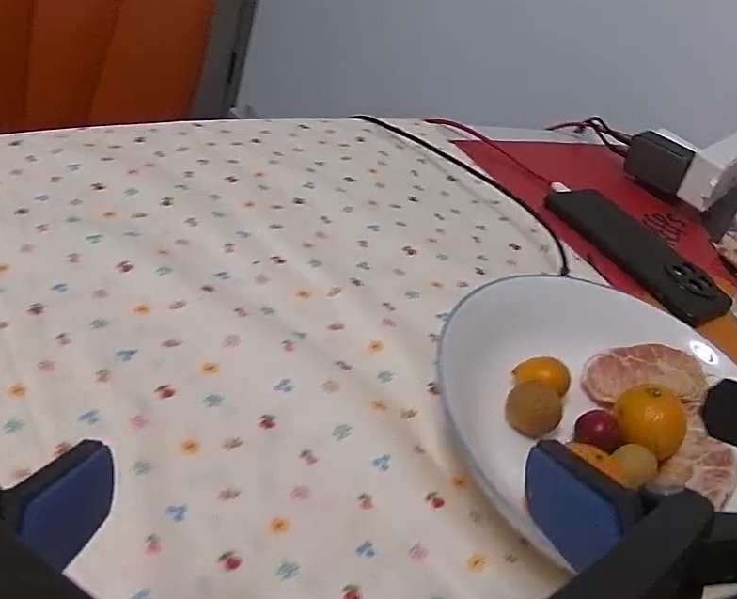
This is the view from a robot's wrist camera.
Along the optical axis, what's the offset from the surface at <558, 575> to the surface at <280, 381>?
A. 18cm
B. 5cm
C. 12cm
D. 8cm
B
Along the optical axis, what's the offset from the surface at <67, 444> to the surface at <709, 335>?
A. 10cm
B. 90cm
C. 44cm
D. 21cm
D
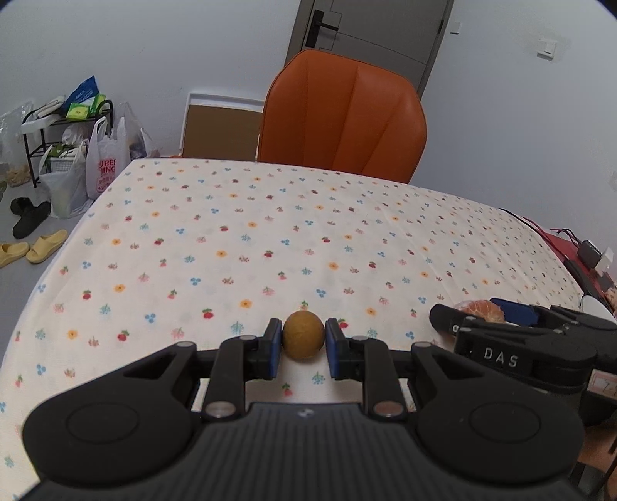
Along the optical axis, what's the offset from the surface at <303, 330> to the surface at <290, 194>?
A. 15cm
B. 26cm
A
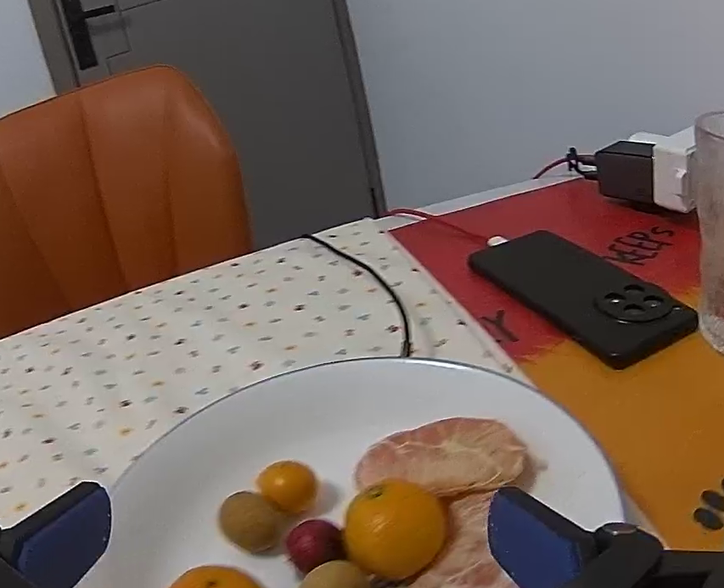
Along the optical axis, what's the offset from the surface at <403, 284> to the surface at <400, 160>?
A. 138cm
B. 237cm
A
